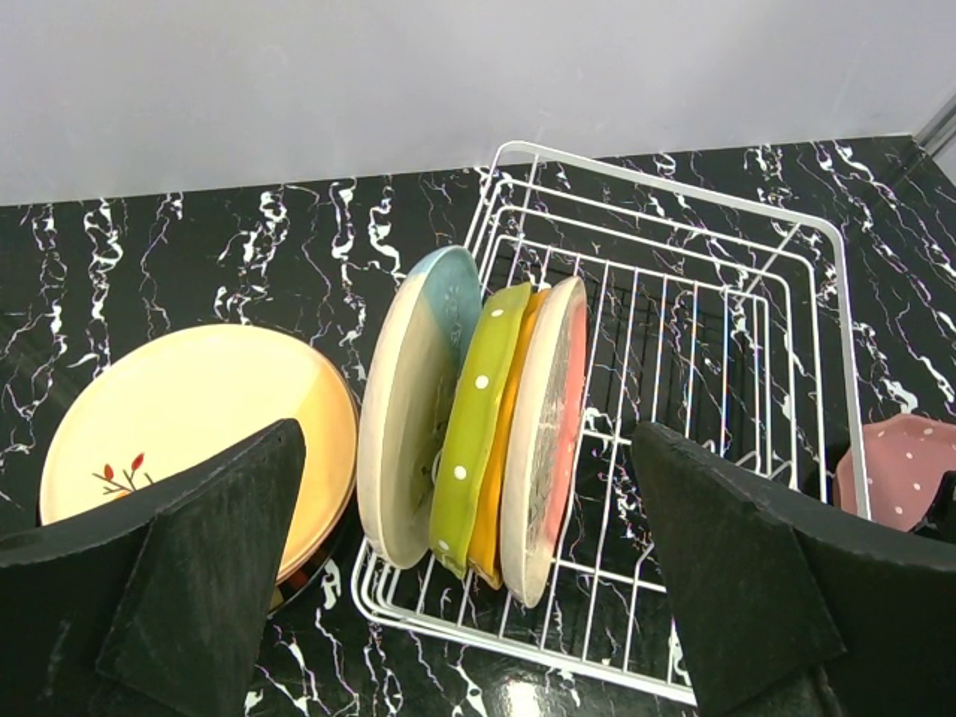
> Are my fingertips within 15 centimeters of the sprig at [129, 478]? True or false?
false
